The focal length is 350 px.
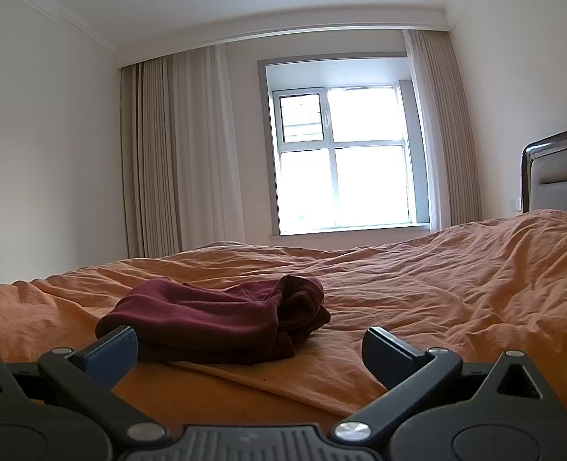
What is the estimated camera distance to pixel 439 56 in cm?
284.1

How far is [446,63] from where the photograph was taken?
283.4cm

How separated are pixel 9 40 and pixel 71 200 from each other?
132.1 cm

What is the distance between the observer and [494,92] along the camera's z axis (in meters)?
2.23

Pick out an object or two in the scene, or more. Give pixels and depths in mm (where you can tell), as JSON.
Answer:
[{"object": "orange duvet", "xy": [436, 295], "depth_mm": 527}, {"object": "window", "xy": [342, 162]}]

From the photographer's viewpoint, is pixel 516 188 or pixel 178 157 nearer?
pixel 516 188

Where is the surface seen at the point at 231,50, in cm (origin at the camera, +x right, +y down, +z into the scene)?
(-47.8, -178.1, 313.8)

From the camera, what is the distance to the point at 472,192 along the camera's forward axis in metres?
2.84

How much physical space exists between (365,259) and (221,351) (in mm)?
686

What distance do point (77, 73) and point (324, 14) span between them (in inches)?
87.48

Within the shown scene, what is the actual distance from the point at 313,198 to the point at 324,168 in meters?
0.36

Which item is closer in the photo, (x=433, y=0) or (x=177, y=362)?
(x=177, y=362)

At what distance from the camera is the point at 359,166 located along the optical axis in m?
3.75

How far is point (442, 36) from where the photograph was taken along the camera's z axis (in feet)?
9.28

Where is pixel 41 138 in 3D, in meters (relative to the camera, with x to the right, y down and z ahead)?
(-1.657, -0.668, 1.963)

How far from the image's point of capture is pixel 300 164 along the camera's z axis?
3834 mm

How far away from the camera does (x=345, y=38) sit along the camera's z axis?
120.16 inches

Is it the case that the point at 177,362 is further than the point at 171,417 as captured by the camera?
Yes
